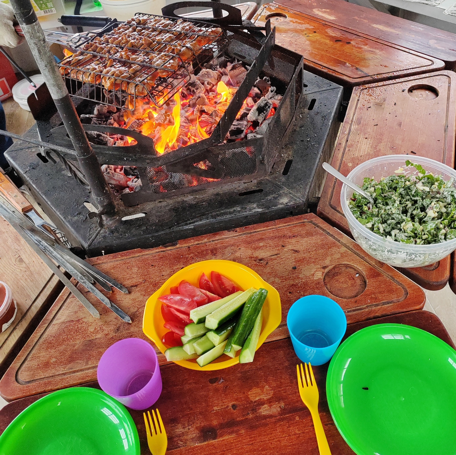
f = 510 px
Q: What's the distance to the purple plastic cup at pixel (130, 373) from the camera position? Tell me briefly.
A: Around 73.1 cm.
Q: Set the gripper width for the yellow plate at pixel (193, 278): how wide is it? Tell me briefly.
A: My estimate is 20.2 cm.
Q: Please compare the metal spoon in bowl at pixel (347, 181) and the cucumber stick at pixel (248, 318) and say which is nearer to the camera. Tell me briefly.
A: Closer: the cucumber stick
